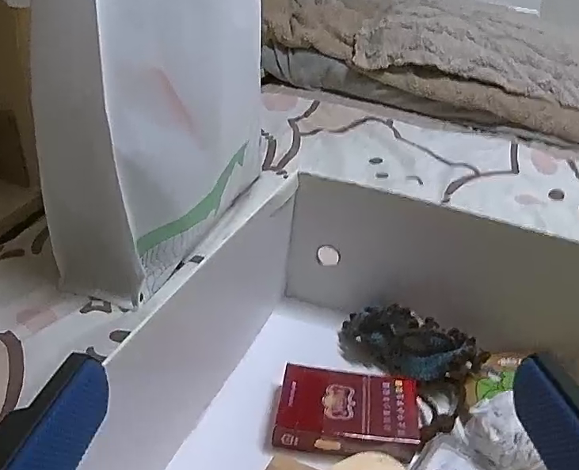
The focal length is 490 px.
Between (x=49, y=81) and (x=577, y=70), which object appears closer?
(x=49, y=81)

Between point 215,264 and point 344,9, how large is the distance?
0.86 metres

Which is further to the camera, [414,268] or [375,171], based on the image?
[375,171]

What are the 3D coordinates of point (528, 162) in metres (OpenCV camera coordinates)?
(0.361, -0.108, 0.668)

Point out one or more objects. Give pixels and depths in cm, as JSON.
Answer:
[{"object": "white box", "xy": [459, 234], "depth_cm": 33.7}]

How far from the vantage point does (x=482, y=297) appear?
13.74 inches

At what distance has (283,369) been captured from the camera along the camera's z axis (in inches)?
13.45

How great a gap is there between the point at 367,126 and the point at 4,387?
0.62 meters

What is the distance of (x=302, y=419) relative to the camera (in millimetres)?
276

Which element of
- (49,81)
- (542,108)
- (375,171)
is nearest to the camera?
(49,81)

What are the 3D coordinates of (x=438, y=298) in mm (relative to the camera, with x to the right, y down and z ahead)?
(115, 50, 364)

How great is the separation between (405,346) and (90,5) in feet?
1.03

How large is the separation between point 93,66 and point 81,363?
0.813 ft

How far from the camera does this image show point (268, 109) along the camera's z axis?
77.5 cm

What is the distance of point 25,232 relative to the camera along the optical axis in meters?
0.43

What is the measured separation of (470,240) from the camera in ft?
1.10

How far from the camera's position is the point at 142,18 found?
11.81 inches

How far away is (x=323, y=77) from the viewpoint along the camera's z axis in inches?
34.58
